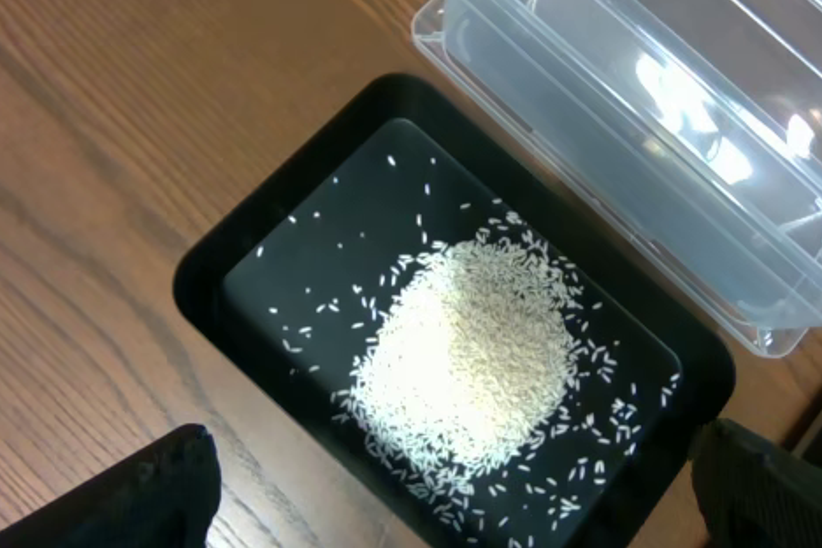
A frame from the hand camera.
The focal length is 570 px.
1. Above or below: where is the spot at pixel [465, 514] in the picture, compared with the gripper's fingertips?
The spot at pixel [465, 514] appears below the gripper's fingertips in the picture.
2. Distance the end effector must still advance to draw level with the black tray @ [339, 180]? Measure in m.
Roughly 0.267 meters.
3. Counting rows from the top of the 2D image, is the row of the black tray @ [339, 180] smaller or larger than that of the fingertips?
The row number is smaller for the black tray @ [339, 180].
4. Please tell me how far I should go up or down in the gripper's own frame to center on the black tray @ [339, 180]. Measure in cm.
Go 4.5 centimeters down.
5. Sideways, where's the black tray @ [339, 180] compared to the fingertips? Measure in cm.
Approximately 7.0 centimeters left.
